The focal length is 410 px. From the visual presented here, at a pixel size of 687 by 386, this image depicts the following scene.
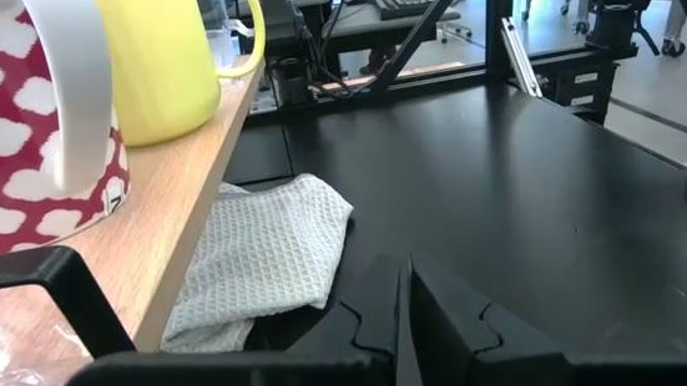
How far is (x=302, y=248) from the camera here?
12.63 inches

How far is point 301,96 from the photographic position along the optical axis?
69.1 cm

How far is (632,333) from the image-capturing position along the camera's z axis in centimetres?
23.0

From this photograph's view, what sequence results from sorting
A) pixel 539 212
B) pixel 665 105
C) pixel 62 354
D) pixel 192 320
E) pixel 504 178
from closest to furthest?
1. pixel 62 354
2. pixel 192 320
3. pixel 539 212
4. pixel 504 178
5. pixel 665 105

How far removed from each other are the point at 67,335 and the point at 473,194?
0.353 meters

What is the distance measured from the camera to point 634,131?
7.379ft

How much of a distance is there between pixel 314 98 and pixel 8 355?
0.634 meters

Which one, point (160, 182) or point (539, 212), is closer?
point (160, 182)

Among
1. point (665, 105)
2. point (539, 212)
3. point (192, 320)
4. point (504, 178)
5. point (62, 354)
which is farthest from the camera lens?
point (665, 105)

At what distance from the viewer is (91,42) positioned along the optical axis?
0.374 ft

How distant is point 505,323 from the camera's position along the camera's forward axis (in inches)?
2.53

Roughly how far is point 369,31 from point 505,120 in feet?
1.930

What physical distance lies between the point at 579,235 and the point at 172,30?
317mm

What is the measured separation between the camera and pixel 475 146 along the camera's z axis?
1.610ft

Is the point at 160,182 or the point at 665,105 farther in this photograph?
the point at 665,105

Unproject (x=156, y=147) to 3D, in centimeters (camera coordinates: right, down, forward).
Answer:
(-10.1, -2.4, 22.3)

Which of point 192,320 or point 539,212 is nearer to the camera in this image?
point 192,320

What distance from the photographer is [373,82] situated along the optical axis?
2.281ft

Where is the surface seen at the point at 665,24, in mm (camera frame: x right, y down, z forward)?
(2947, -1551, 3534)

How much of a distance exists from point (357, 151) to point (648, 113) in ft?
8.914

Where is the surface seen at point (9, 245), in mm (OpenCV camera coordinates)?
(-113, 18, 142)

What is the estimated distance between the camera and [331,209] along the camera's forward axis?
383 millimetres

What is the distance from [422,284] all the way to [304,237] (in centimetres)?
25.5
